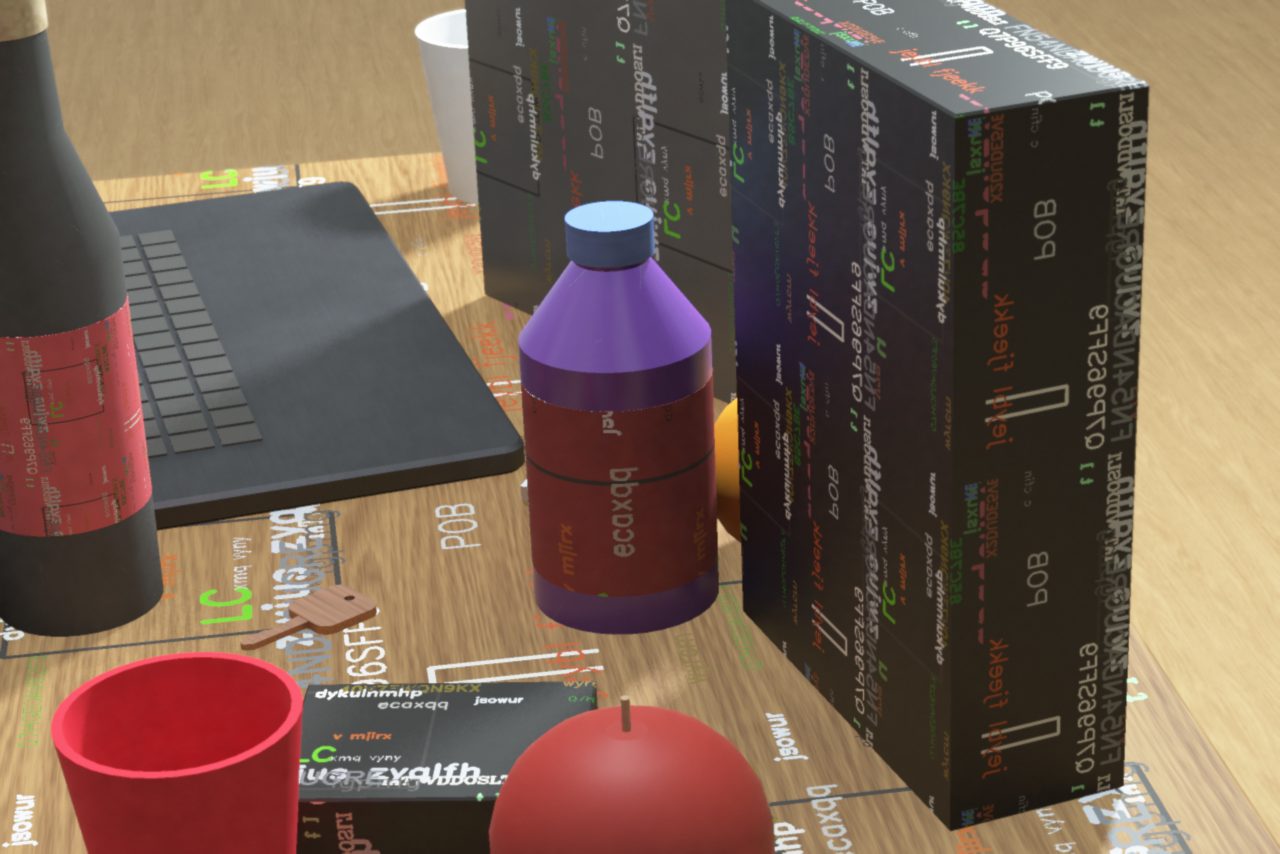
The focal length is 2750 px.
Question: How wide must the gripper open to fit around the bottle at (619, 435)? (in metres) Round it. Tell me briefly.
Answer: About 0.07 m.

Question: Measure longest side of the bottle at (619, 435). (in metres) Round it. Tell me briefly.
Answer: It measures roughly 0.15 m.

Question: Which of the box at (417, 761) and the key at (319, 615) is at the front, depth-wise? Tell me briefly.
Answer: Pretty sure it's the box.

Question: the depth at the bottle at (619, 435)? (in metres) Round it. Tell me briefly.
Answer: I'd say 0.93 m.

